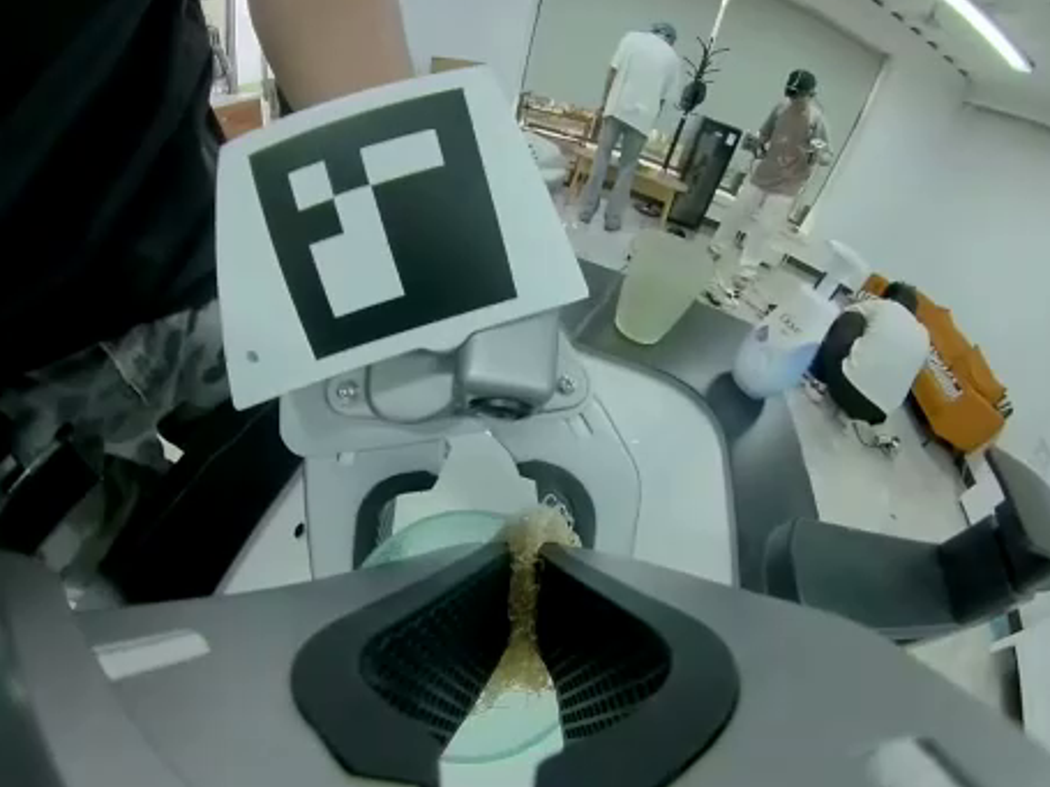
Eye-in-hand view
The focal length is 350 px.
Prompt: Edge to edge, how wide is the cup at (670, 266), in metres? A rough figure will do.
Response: The cup at (670, 266) has a width of 0.07 m.

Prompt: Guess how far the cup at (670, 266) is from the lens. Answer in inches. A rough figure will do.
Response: The cup at (670, 266) sits 12 in from the camera.

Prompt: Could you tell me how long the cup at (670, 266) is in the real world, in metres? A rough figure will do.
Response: At full length, the cup at (670, 266) measures close to 0.11 m.

